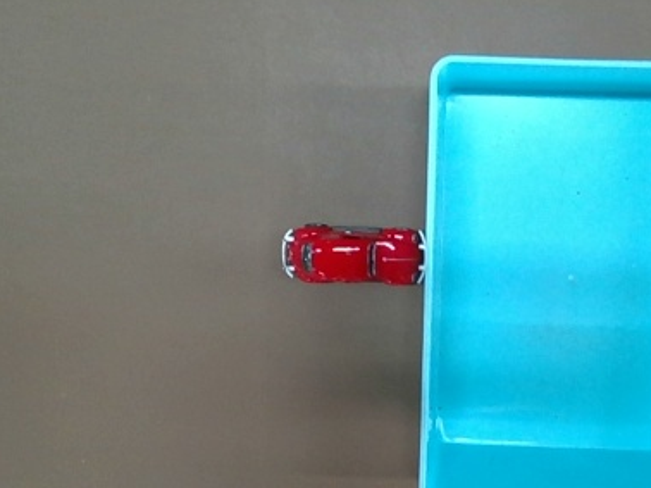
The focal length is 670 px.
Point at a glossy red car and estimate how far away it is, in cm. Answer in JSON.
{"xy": [317, 252], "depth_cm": 52.3}
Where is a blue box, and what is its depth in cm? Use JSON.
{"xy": [612, 197], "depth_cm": 53.6}
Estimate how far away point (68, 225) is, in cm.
55.1
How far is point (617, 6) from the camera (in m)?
0.50
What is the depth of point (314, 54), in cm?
51.4
